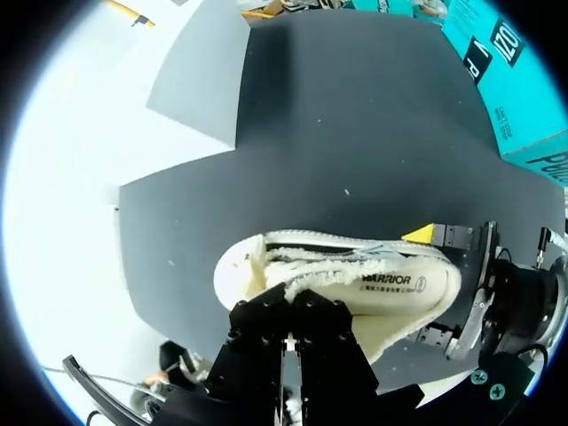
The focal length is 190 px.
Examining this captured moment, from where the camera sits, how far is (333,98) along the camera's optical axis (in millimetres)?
190

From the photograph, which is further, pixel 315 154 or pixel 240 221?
pixel 240 221

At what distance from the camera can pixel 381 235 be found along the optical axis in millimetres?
184

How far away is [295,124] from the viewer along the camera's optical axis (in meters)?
0.205

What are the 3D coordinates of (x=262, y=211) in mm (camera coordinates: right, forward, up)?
(-32, 220, 7)

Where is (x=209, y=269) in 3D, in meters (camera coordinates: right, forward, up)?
(-0.114, 0.247, -0.074)

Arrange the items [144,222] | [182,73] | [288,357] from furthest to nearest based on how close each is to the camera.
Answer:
[144,222] → [288,357] → [182,73]

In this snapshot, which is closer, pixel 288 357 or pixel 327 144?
pixel 327 144

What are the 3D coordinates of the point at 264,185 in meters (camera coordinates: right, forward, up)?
(-0.030, 0.219, 0.038)

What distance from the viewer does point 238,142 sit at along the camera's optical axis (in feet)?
0.744

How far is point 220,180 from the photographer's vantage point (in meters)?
0.236

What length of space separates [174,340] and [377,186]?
19.13 inches

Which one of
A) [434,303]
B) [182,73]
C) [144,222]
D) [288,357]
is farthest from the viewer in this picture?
[144,222]

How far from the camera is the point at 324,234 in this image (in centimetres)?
19.1

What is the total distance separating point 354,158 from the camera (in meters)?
0.189

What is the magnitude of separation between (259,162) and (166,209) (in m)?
0.189

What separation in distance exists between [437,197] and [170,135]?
291 mm

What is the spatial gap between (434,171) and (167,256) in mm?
415

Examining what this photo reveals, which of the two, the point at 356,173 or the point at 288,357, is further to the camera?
the point at 288,357

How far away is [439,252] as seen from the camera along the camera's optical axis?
0.458 feet

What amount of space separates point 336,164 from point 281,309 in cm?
16.1

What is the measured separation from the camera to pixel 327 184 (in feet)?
0.651

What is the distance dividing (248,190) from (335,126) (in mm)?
128
